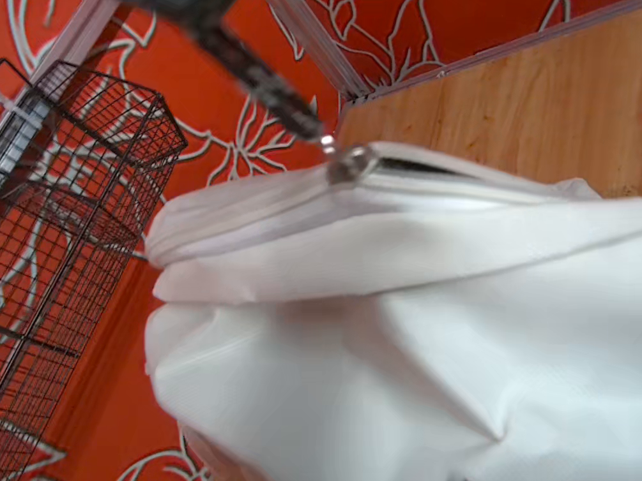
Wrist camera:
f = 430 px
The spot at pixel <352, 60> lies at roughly 818 mm from the camera.
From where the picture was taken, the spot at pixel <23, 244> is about 451 mm away.
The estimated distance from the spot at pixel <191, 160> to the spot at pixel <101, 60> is 154 mm.
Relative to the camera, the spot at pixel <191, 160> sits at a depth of 613 mm.
